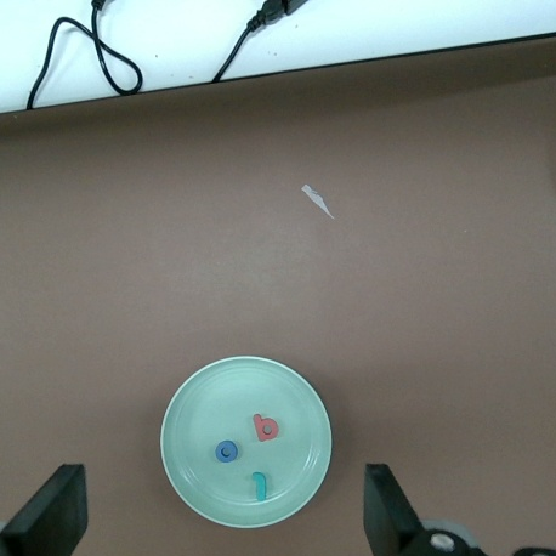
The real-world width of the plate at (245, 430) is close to 195 millimeters.
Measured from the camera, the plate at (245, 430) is 559 millimeters away.
